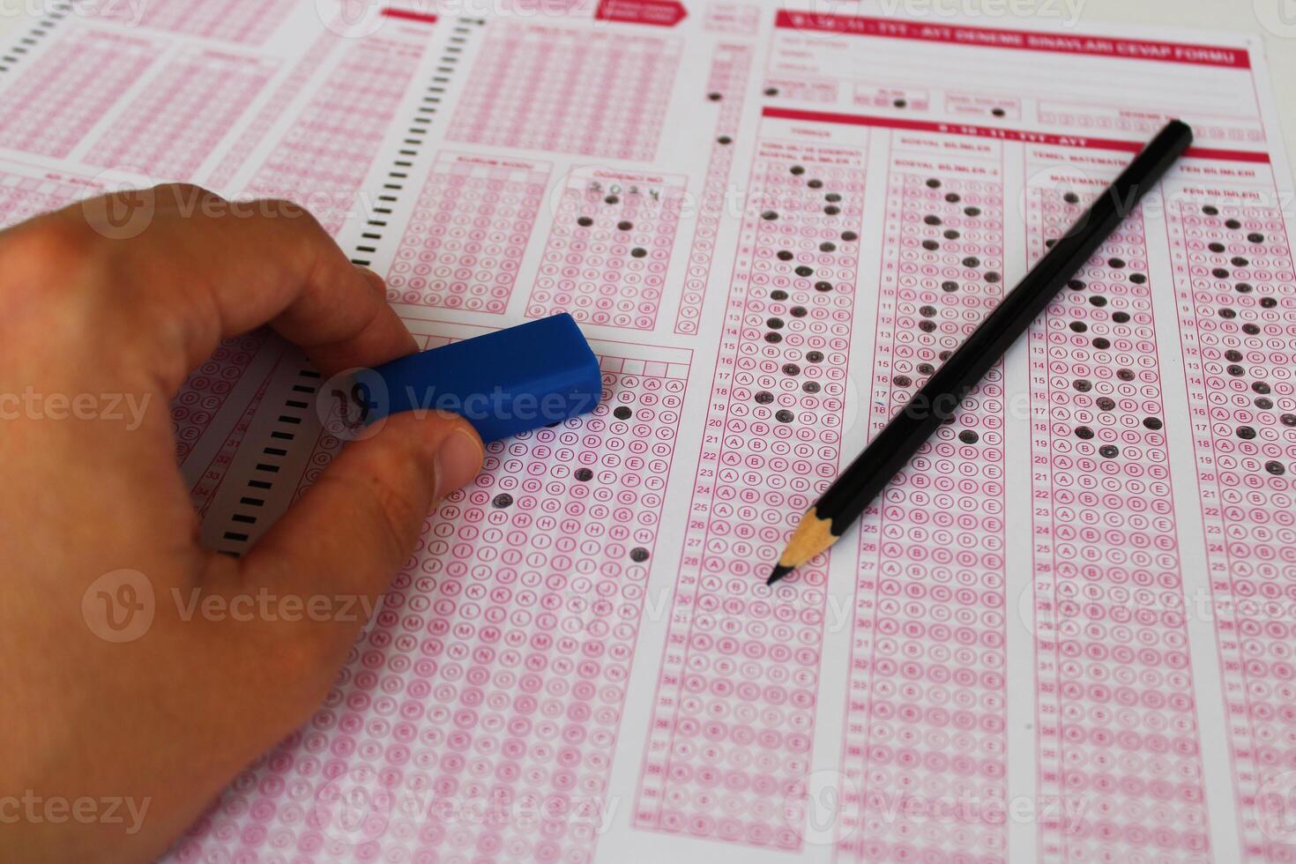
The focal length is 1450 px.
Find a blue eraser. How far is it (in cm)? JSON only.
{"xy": [493, 380], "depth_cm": 30.4}
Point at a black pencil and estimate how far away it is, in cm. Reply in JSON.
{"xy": [979, 353], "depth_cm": 31.8}
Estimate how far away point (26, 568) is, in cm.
25.2
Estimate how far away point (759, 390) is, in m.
0.320
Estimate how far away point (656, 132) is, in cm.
38.6
